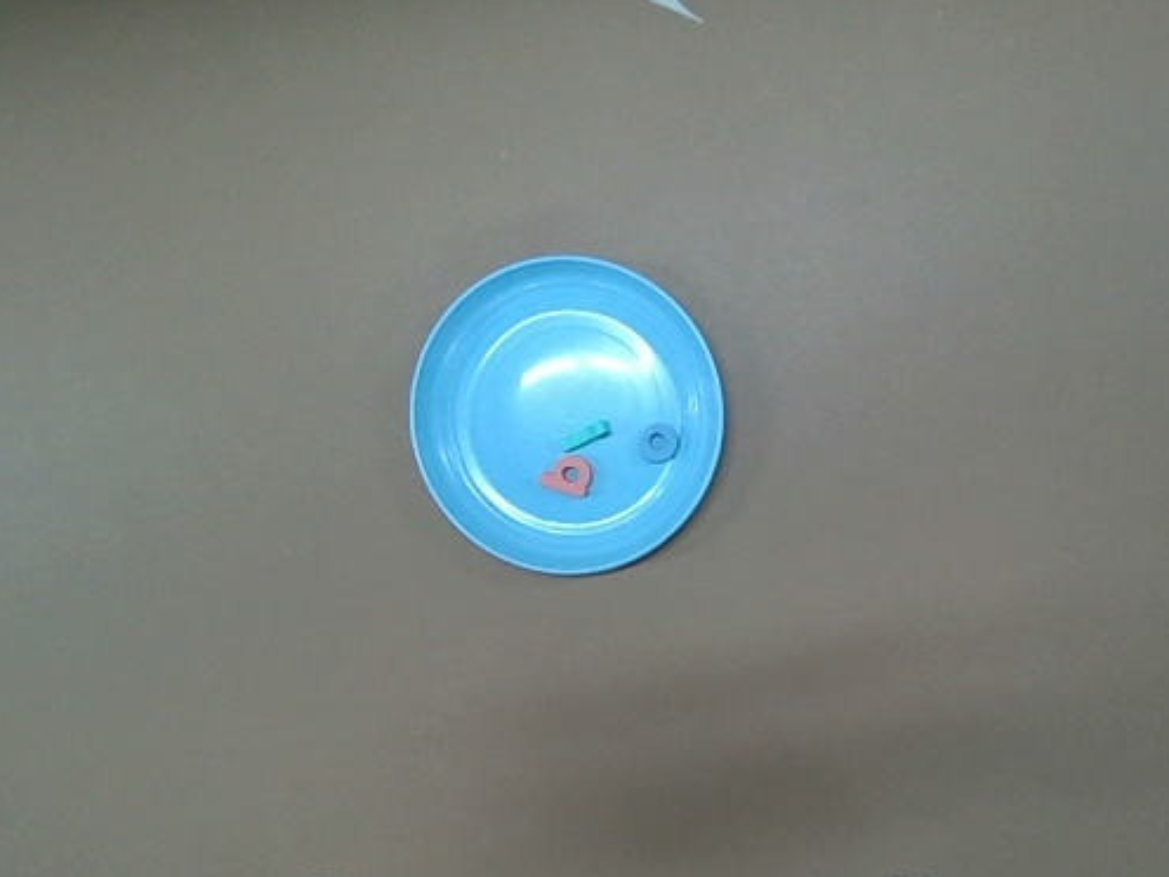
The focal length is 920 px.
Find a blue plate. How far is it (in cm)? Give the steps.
Location: (562, 343)
Edge pixels: (568, 258), (568, 574)
Size in the image = 574 - 258 = 316 px
True size: about 19.9 cm
Distance from the camera = focal length * true size / size in the image = 920 * 19.9 / 316 = 57.9 cm
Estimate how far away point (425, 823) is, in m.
0.64
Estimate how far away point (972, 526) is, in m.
0.59
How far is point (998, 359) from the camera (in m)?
0.58
